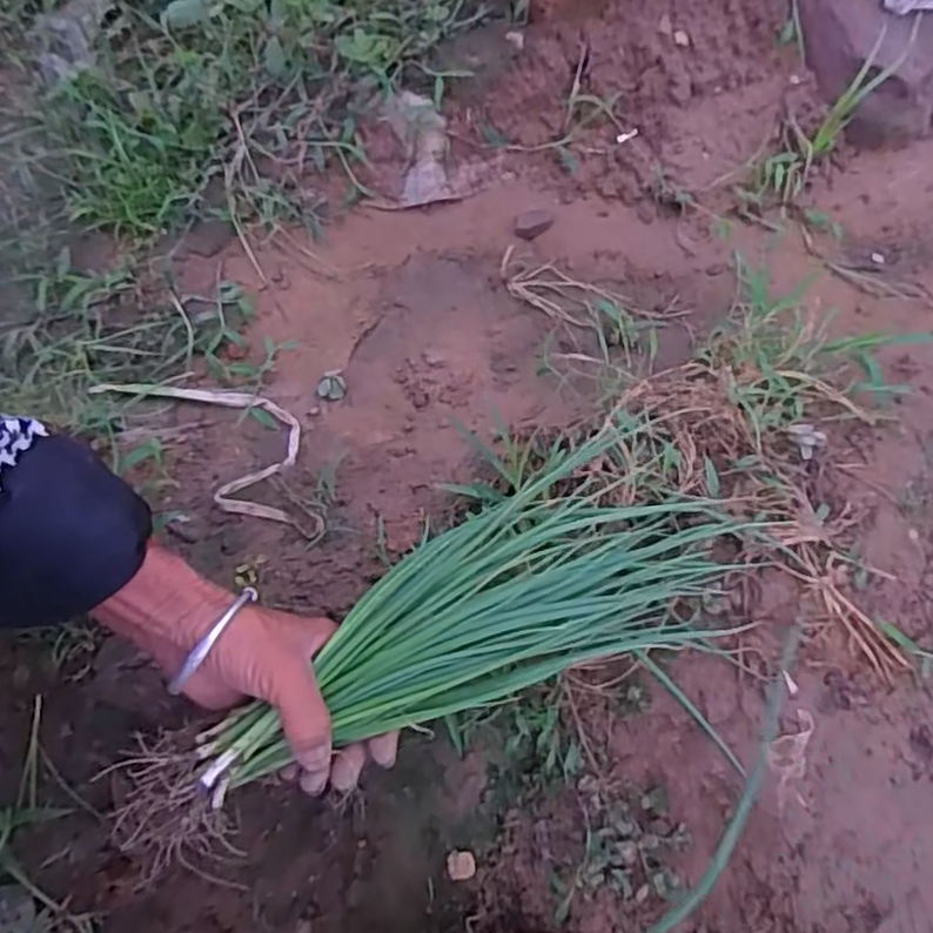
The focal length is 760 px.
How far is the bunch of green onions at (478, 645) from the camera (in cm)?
44.7
